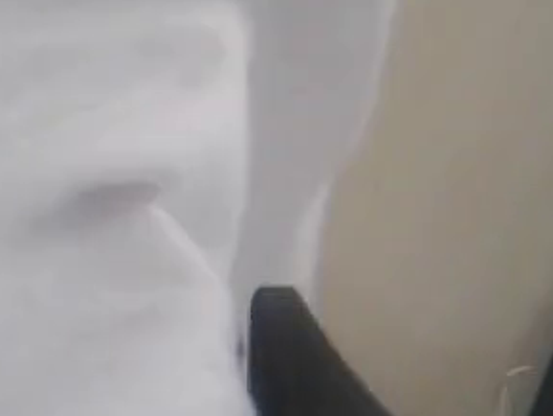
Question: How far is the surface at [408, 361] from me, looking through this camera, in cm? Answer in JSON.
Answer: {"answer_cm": 29.9}

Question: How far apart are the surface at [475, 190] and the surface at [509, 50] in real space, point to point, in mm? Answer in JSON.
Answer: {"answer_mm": 59}

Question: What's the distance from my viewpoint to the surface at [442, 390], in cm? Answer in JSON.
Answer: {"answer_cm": 32.2}

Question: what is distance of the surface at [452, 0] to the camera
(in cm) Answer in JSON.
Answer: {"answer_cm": 30.6}

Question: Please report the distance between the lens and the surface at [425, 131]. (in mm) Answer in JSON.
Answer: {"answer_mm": 297}

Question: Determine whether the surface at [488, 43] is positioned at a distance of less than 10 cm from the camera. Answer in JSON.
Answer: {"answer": false}

